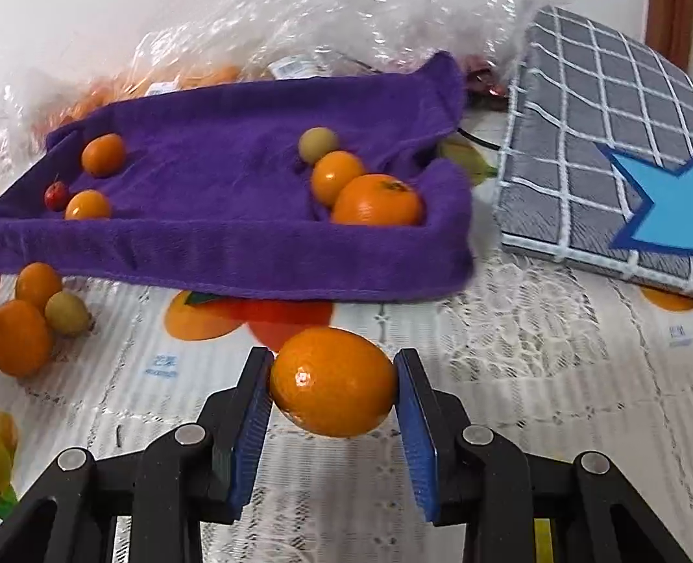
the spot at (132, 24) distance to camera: 397 mm
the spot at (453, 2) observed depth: 267 mm
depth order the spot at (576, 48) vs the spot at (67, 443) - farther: The spot at (576, 48)
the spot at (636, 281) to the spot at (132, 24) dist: 600 mm
